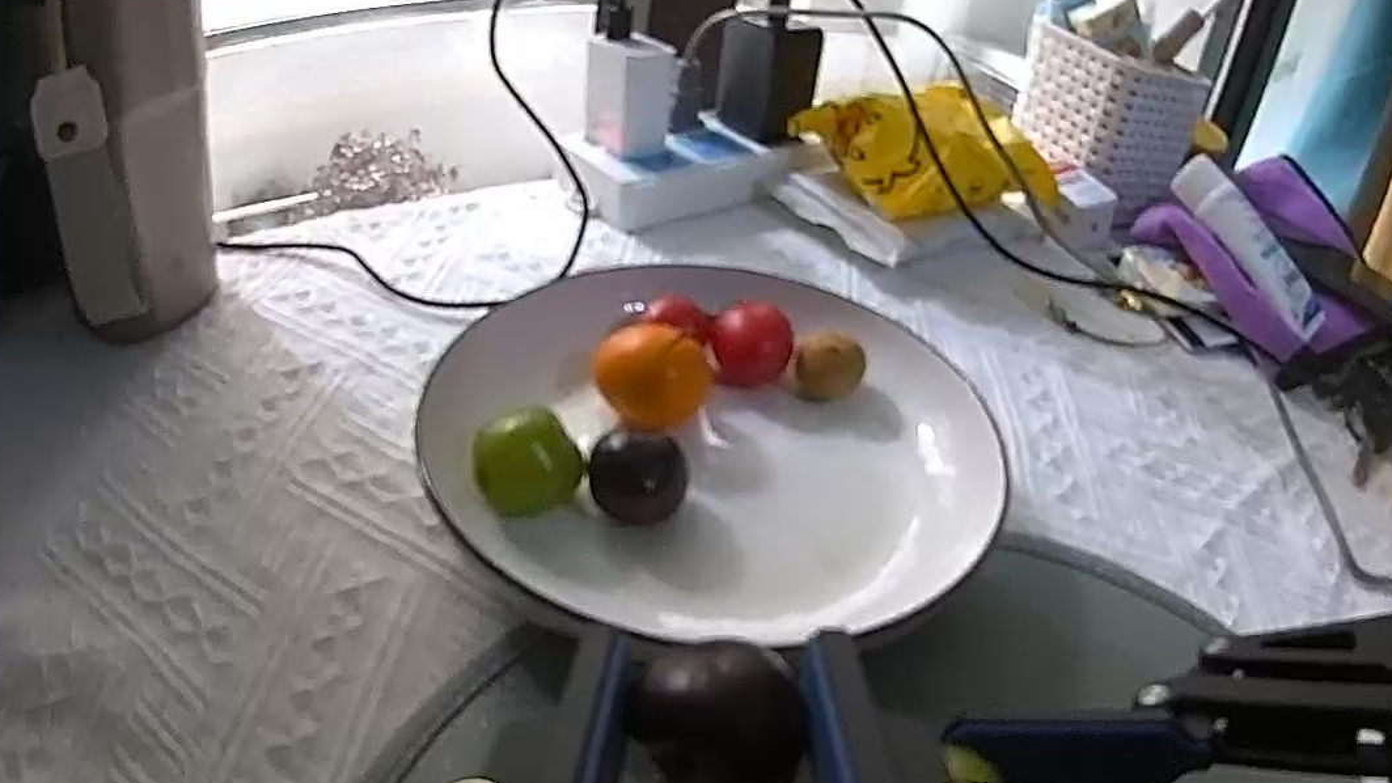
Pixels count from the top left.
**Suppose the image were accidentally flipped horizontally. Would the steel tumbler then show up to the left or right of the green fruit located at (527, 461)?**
Right

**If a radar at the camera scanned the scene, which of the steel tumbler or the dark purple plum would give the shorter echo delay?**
The dark purple plum

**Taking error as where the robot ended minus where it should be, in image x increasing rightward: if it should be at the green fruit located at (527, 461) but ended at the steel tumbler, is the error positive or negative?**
Negative

